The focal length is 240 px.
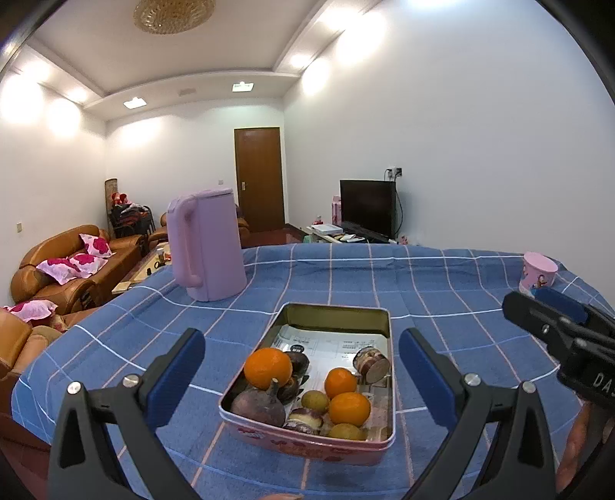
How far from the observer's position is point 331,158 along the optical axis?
2.605m

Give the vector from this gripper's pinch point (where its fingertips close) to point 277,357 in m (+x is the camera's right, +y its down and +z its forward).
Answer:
(-0.022, 0.055, 0.081)

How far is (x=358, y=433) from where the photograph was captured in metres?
0.159

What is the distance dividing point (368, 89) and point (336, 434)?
2.349m

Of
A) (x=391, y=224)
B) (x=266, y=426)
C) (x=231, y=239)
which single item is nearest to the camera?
(x=266, y=426)

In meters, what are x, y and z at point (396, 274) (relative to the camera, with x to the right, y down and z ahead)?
(0.204, 0.024, 0.473)

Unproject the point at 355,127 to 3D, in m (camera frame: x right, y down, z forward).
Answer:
(0.540, -1.337, 1.999)

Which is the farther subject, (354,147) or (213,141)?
(213,141)

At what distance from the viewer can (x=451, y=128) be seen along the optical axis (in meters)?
1.048

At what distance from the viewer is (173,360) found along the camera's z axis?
0.249 feet

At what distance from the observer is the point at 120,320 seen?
31.7cm

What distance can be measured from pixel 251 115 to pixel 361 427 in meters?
4.750

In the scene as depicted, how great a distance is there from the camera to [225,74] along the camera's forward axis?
2.522 metres

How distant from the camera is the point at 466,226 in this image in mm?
1143

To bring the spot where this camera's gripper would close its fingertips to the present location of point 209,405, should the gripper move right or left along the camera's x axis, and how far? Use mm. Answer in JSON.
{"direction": "left", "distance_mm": 99}

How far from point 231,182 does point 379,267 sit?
4.096 metres

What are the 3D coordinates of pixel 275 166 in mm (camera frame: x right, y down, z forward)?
(-493, -1855, 4246)

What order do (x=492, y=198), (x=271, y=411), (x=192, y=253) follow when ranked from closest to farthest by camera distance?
(x=271, y=411), (x=192, y=253), (x=492, y=198)

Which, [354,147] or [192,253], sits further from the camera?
[354,147]

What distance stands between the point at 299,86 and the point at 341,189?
2.304 m

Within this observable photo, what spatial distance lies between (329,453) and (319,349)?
163 millimetres

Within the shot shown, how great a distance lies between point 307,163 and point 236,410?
11.603 feet

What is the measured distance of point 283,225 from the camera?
463.9cm

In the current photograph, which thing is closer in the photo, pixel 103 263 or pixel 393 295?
pixel 393 295

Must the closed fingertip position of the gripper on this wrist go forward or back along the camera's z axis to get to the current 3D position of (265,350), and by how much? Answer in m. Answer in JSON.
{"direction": "forward", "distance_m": 0.089}

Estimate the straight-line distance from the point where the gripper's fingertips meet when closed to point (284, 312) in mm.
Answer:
202

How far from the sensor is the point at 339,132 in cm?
230.1
